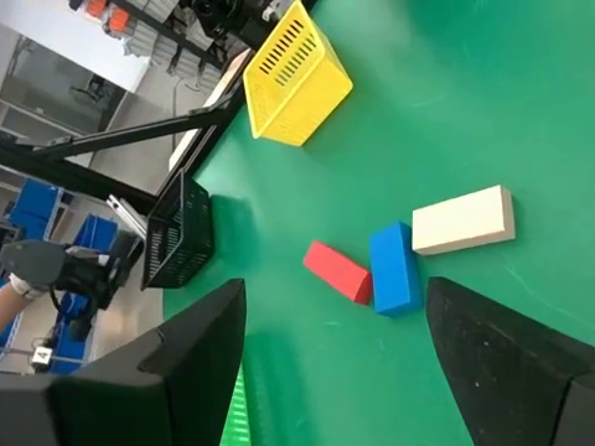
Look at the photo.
I'm trying to tell which is farther from the camera, the red bar near (340,271) or the blue bar near (392,269). the red bar
camera to the cream bar near (464,221) longer than camera to the spot at (470,323)? yes
Need depth of the spot at (500,212) from the camera. Report lengths in inches. 8.9 inches
please estimate depth for the spot at (184,268)
Report lengths in inches. 20.3 inches
depth from camera for the spot at (174,240)
Report lengths in inches. 23.9 inches
By what amount is the spot at (221,208) deeper than the spot at (459,296) (inches)? 18.6 inches
At what distance from the camera does the spot at (37,46) appear (inches)? 161.0 inches
Using depth, how far is the red bar near (340,271) from the cream bar near (464,221) (inches)? 4.2 inches
